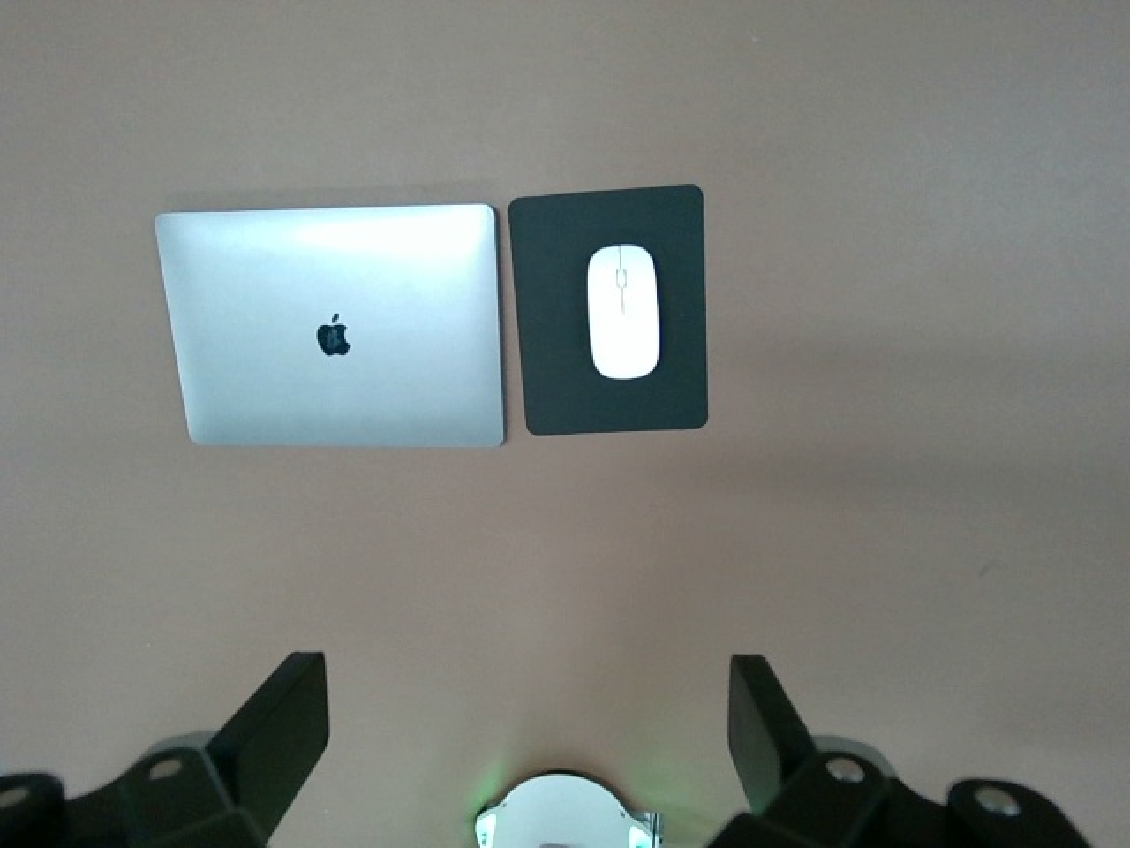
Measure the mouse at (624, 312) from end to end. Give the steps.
Physical size ~ 11.3 cm
Edge pixels: (624, 244), (624, 378)
Size in the image = 378 - 244 = 134 px
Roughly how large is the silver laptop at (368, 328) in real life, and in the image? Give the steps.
Physical size ~ 30.6 cm
Edge pixels: (173, 333), (499, 325)
Size in the image = sqrt((499 - 173)**2 + (333 - 325)**2) = 326 px
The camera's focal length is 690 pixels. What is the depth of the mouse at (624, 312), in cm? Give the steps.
Distance = focal length * physical size / size in the image = 690 * 11.3 / 134 = 58.2 cm
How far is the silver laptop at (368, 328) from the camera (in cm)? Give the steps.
Distance = focal length * physical size / size in the image = 690 * 30.6 / 326 = 64.8 cm
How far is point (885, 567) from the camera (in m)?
0.636
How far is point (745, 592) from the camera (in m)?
0.653
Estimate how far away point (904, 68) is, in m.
0.533
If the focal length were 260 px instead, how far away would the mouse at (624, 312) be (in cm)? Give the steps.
Distance = focal length * physical size / size in the image = 260 * 11.3 / 134 = 21.9 cm
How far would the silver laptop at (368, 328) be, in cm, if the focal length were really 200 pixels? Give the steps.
Distance = focal length * physical size / size in the image = 200 * 30.6 / 326 = 18.8 cm
